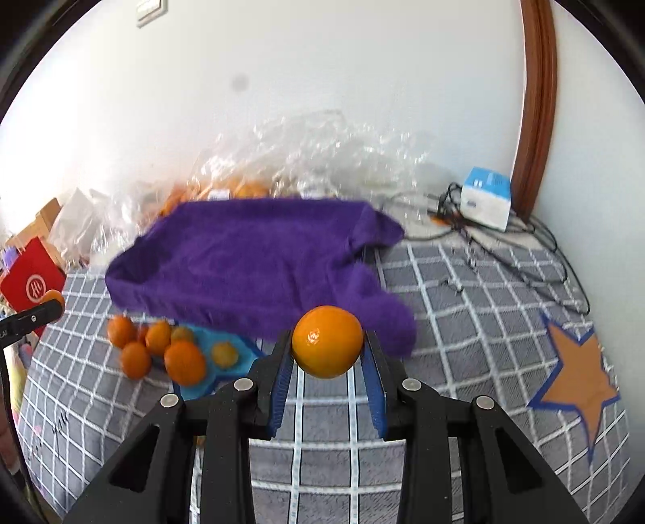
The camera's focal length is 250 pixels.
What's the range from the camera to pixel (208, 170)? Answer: 16.2 in
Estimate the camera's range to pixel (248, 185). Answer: 16.2 in
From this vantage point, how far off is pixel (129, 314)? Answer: 9.9 in
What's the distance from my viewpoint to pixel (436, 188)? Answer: 17.3 in
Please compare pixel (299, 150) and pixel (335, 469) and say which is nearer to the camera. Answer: pixel (335, 469)
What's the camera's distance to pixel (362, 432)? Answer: 6.3 in
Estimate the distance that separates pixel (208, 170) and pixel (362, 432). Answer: 19.0 in
